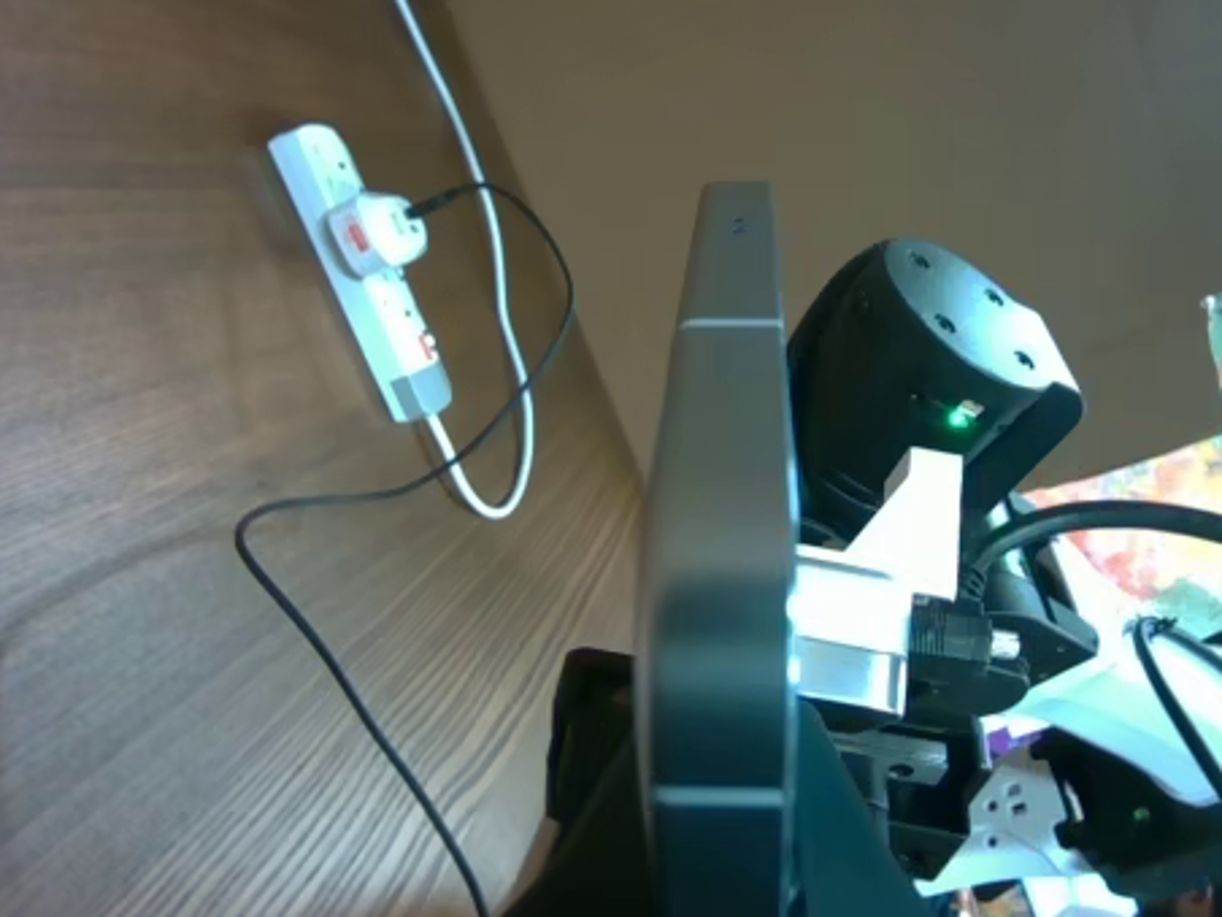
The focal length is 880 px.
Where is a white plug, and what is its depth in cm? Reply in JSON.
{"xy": [382, 233], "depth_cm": 55.8}
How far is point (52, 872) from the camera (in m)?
0.315
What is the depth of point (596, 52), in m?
0.909
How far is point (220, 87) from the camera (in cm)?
52.9
